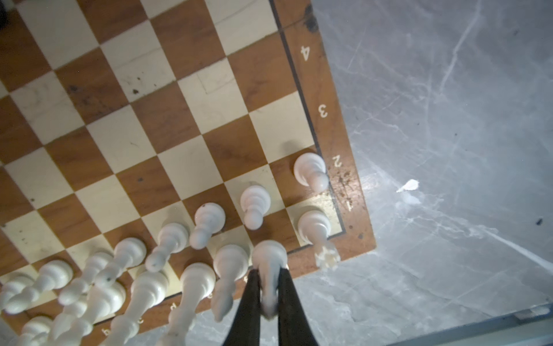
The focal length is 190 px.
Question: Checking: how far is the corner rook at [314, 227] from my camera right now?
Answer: Approx. 9.8 cm.

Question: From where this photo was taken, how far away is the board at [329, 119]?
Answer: Approx. 9.6 cm.

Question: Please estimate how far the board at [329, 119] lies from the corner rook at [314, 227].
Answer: Approx. 5.1 cm.

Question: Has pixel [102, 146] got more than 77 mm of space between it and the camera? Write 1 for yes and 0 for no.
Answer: 1

